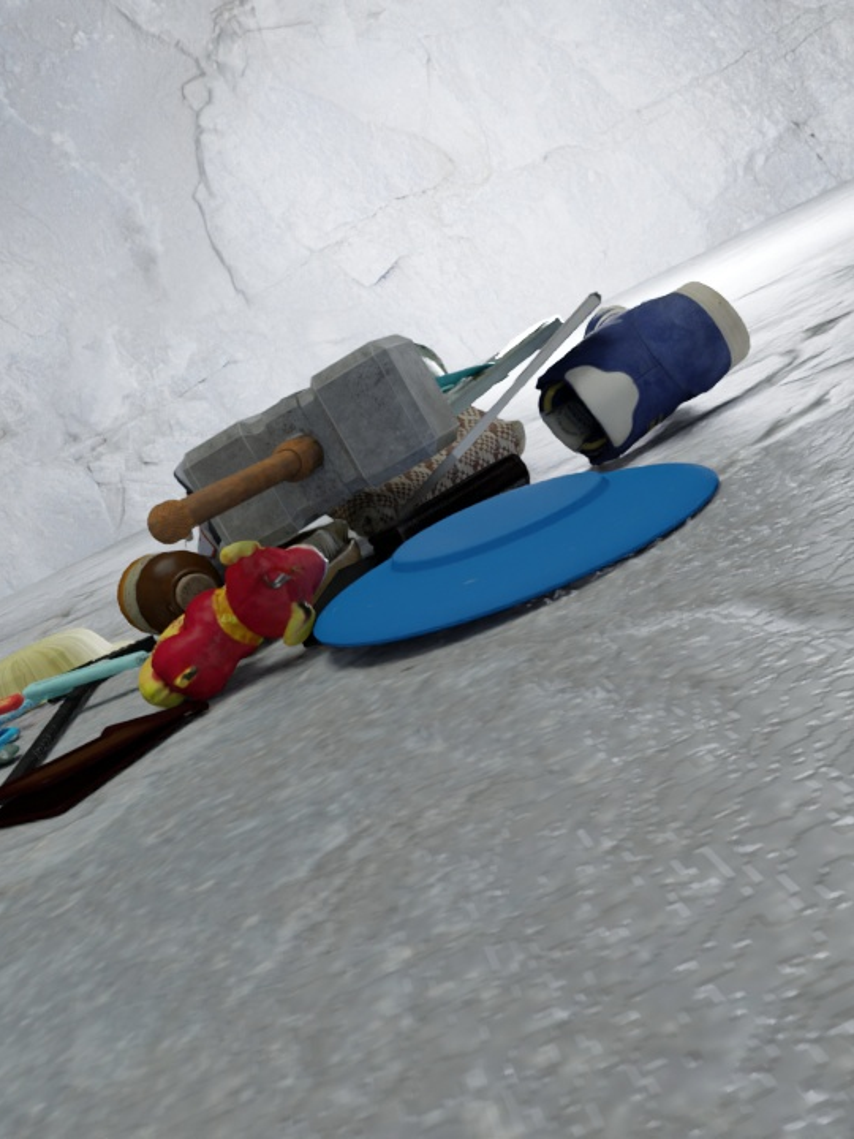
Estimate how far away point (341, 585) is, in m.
0.892
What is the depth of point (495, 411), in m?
1.002
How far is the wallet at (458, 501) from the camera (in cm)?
100.5
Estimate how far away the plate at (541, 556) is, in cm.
76.6
